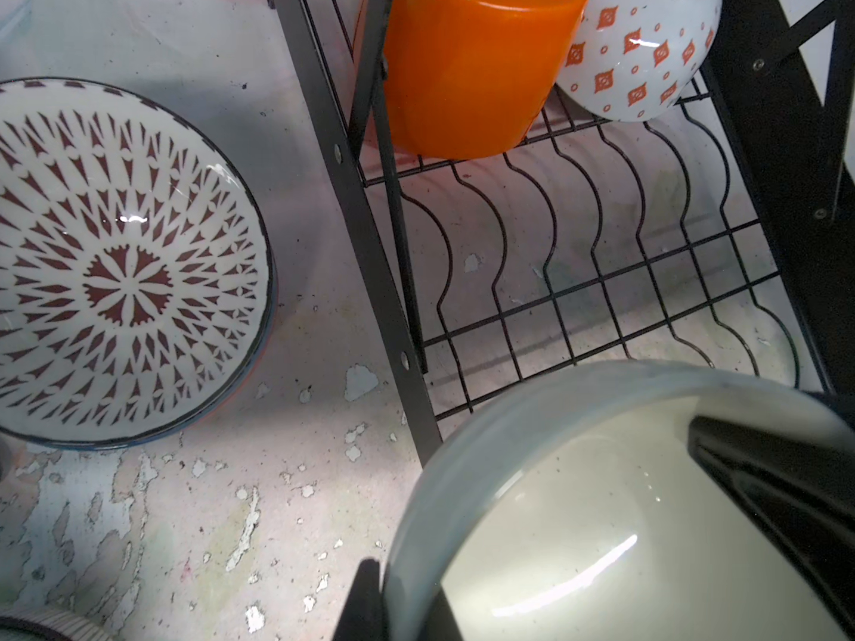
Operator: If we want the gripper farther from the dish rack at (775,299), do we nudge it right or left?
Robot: left
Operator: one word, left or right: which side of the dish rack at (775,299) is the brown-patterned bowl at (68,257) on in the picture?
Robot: left
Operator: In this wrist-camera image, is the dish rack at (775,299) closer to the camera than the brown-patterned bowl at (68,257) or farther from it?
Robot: farther
